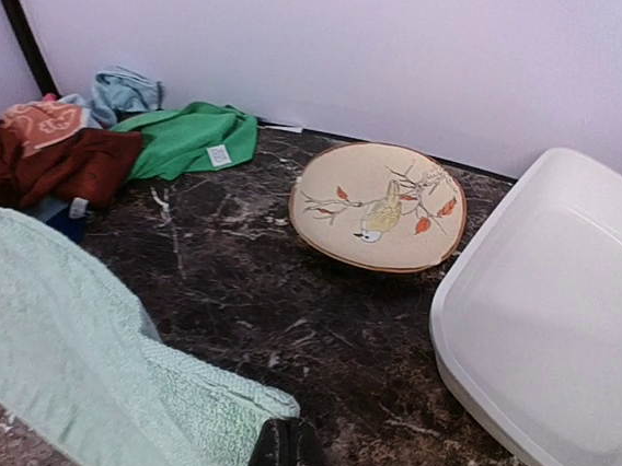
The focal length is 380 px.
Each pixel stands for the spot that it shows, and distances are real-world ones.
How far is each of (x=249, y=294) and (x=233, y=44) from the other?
0.369 meters

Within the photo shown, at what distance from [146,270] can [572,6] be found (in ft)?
1.850

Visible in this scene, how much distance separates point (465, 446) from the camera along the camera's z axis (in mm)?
261

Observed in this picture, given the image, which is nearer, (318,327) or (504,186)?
(318,327)

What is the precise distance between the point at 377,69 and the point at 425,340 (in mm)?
339

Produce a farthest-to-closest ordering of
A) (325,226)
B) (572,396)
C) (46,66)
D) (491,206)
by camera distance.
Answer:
1. (46,66)
2. (491,206)
3. (325,226)
4. (572,396)

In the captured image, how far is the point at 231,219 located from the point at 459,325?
0.901ft

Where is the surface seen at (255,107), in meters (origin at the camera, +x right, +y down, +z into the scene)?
(-0.087, -0.202, 0.577)

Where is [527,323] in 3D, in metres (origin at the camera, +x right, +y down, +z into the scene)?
(0.217, 0.088, 0.326)

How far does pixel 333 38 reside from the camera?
44.4 centimetres

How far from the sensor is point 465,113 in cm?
45.3

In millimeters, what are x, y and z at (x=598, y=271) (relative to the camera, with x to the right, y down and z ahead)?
(341, 42, 354)

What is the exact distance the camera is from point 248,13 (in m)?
0.453

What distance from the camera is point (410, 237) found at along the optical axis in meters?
0.392

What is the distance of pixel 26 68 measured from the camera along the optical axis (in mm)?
628

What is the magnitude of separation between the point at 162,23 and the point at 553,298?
2.151 ft

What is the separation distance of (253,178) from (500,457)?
0.416 metres

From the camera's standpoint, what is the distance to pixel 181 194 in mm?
464

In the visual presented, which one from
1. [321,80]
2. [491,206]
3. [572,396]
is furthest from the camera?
[321,80]

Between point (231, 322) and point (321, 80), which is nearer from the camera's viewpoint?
point (231, 322)

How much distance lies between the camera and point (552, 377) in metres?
0.288

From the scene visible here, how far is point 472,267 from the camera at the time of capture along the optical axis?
0.993ft

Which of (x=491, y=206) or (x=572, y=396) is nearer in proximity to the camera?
(x=572, y=396)
